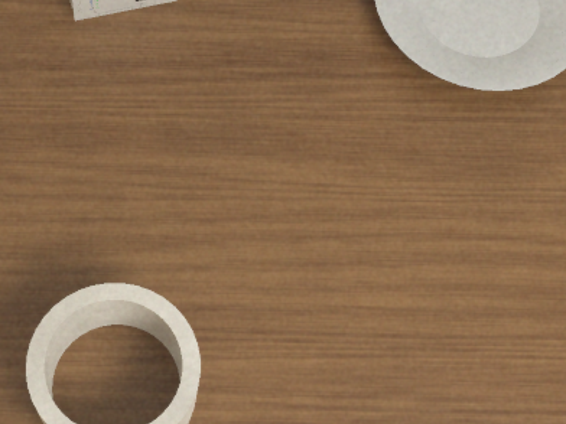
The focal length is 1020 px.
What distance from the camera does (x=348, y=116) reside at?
2.242 ft

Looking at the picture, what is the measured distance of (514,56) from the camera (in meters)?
0.708

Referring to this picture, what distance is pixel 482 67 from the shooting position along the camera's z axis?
698 millimetres

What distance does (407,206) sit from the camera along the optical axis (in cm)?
66.2

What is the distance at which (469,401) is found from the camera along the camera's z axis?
616 millimetres

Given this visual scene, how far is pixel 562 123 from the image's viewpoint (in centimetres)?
70.0
